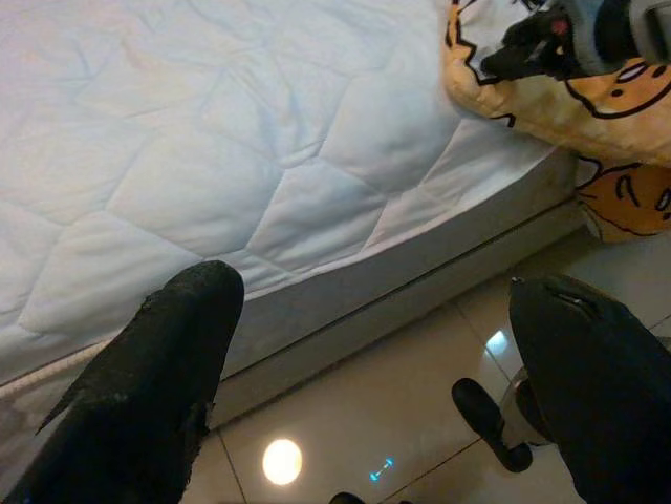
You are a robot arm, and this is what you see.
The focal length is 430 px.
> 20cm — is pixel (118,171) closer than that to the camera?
nope
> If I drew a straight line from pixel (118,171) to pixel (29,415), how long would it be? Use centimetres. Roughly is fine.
roughly 24cm
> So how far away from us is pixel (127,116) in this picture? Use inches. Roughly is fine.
15in.
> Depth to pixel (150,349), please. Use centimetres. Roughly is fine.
Looks like 6cm.
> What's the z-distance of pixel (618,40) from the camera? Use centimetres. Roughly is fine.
Somewhere near 29cm.
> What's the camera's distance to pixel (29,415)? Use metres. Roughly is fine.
About 0.39m.
